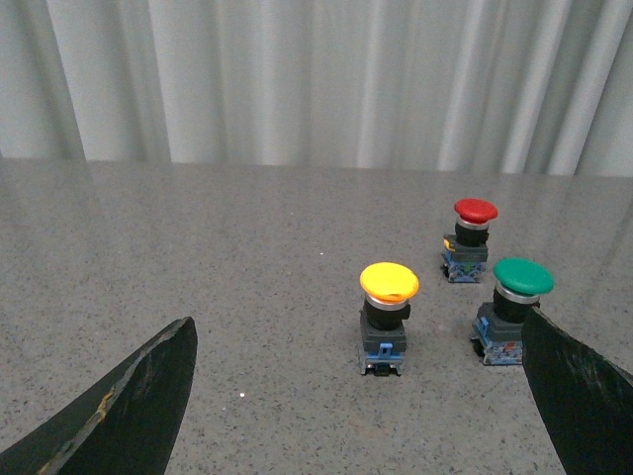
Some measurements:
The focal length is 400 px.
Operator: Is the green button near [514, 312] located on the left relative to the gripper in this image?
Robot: no
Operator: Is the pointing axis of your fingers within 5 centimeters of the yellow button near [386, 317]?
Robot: no
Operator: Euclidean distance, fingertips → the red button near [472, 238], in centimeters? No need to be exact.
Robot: ~29 centimeters
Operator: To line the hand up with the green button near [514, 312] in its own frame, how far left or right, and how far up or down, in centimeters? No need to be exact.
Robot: right 13 centimeters, down 10 centimeters
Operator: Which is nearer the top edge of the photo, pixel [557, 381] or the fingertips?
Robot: the fingertips
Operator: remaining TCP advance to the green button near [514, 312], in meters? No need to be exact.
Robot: ~0.13 meters
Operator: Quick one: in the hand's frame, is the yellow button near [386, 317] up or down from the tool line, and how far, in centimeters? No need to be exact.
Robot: down 10 centimeters
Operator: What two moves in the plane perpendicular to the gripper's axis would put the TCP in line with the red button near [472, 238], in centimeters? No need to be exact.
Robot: right 13 centimeters, down 11 centimeters
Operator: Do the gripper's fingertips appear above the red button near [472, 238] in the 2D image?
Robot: no
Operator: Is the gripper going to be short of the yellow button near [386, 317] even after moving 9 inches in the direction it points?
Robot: no
